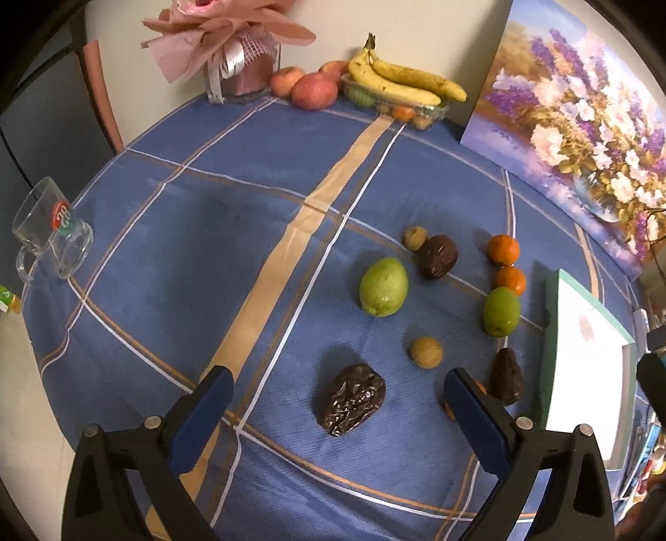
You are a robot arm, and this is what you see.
- Under 0.4 metres from the camera, the green apple near (501,311)? Yes or no?
- yes
- 0.1 metres — is the green pear near (383,286) closer than that to the camera? Yes or no?
- no
- Which is nearest the camera out of the dark avocado near (505,375) and pixel (160,147)?
- the dark avocado near (505,375)
